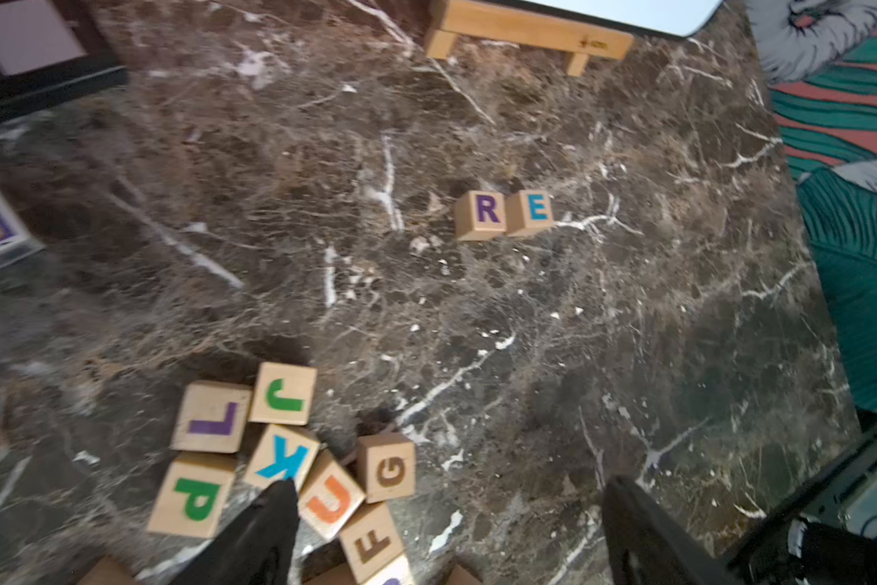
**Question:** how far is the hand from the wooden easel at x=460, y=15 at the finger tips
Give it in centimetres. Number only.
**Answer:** 28.9

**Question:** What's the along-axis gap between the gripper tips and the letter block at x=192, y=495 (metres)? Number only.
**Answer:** 0.058

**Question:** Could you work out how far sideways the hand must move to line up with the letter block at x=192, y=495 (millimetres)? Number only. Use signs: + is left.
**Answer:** 125

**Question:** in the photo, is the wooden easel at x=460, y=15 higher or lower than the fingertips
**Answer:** higher

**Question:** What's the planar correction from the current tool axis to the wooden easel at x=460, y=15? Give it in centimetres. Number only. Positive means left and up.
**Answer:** (-1.1, 12.7)

